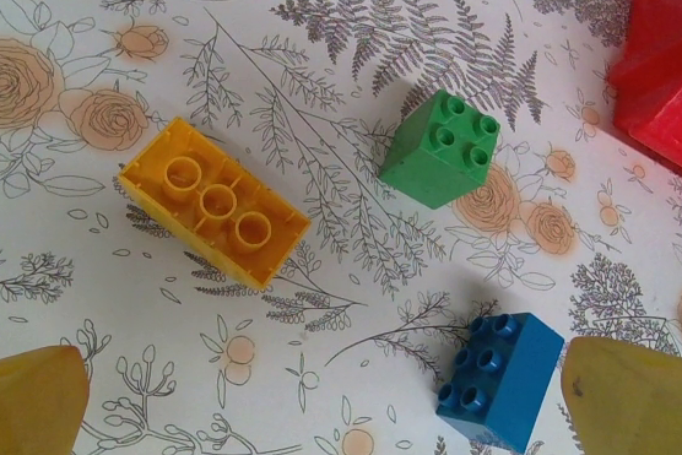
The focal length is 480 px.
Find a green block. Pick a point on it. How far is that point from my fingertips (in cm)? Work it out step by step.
Where the fingertips would meet: at (323, 365), depth ≈ 9.4 cm
Green block: at (442, 147), depth ≈ 18.5 cm
Ahead = object depth − fingertip depth = 18.5 − 9.4 = 9.1 cm
Right of the fingertips ≈ 4.8 cm
Down from the fingertips ≈ -5.1 cm
Distance = √(ahead² + right² + down²) = √(9.1² + 4.8² + (-5.1)²) = 11.5 cm
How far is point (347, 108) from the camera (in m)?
0.228
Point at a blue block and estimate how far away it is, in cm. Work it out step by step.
Pixel: (501, 380)
Edge pixels: (476, 439), (521, 312)
Apparent size = √((521 − 476)² + (439 − 312)²) = 135 px
Physical size ≈ 5.2 cm
Distance from the camera = focal length × physical size / apparent size = 480 × 5.2 / 135 = 18.5 cm
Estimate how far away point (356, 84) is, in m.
0.234
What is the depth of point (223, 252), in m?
0.172
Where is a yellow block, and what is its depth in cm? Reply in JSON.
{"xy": [212, 202], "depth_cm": 17.7}
